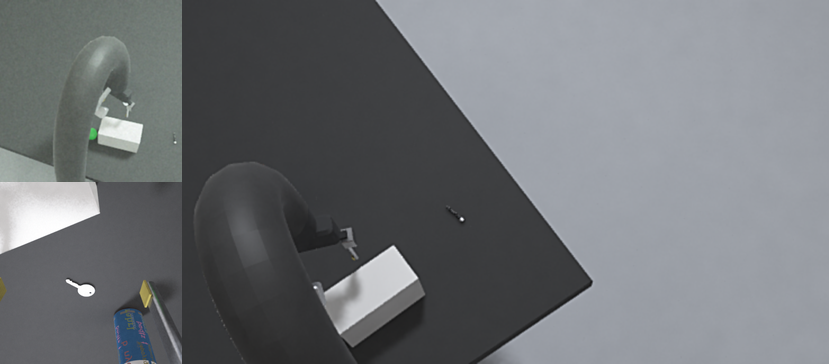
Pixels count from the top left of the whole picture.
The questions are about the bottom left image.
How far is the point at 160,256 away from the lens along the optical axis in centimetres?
21.0

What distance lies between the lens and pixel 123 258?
0.696 ft

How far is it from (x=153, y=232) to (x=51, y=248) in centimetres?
13.0

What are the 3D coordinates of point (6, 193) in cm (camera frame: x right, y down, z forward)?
(-4.7, -4.4, 8.5)

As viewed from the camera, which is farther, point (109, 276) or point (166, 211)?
point (109, 276)

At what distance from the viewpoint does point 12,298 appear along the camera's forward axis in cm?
26.6

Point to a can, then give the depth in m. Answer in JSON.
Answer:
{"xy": [132, 338], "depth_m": 0.232}

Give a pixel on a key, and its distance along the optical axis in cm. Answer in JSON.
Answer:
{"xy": [83, 288], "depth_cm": 24.4}

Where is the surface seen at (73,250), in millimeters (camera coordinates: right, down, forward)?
(-23, -30, 205)

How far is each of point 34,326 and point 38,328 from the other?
0.011 m

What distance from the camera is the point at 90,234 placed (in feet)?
0.625

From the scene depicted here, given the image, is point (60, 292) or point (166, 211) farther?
point (60, 292)

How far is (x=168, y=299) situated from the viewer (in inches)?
10.47

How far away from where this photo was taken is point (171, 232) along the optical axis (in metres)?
0.188

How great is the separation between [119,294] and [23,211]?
0.202 metres

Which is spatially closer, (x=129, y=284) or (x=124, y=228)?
(x=124, y=228)

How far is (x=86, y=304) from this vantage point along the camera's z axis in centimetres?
27.5

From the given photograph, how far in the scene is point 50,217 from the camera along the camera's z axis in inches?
3.67

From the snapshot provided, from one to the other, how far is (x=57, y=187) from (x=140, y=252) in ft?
0.497
